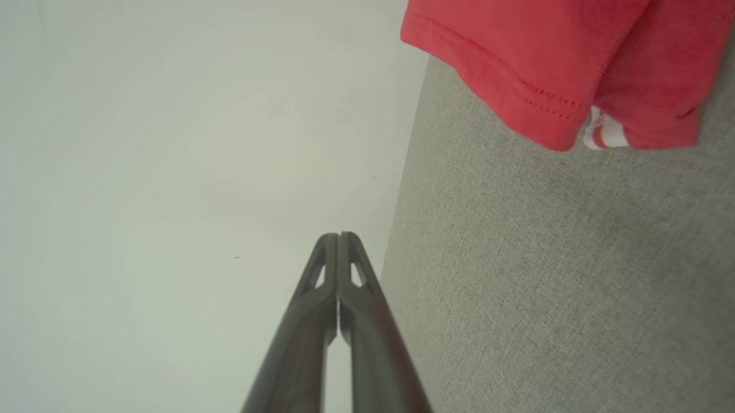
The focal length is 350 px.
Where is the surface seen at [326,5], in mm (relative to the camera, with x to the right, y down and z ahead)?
(-60, -287, 508)

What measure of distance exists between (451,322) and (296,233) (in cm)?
39.0

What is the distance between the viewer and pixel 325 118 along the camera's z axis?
561 millimetres

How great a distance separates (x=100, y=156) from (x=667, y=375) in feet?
2.319

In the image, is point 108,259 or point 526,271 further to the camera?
point 108,259

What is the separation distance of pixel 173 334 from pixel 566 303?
0.723 metres

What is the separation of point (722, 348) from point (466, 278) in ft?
0.568

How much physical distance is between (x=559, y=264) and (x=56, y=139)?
0.704m

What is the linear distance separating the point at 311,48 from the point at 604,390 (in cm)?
52.8

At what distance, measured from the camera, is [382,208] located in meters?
0.621

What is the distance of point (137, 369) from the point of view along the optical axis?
2.234 feet

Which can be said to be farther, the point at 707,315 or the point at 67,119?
the point at 67,119

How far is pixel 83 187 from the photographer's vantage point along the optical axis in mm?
553

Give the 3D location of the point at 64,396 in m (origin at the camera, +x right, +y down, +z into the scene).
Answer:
(-0.692, 0.432, 0.695)

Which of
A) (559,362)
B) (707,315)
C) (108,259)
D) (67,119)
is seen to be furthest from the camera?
(108,259)

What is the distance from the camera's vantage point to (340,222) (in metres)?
0.622

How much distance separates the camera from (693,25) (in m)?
0.119

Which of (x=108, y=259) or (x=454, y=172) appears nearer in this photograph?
(x=454, y=172)

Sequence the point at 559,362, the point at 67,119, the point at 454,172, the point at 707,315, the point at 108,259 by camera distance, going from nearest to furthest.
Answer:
the point at 707,315
the point at 559,362
the point at 454,172
the point at 67,119
the point at 108,259

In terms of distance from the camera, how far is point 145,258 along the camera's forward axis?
1.971 feet

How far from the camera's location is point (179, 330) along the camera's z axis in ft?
2.156

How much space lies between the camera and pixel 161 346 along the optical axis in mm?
666

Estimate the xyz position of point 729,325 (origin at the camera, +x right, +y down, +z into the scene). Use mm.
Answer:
(124, 41, 114)
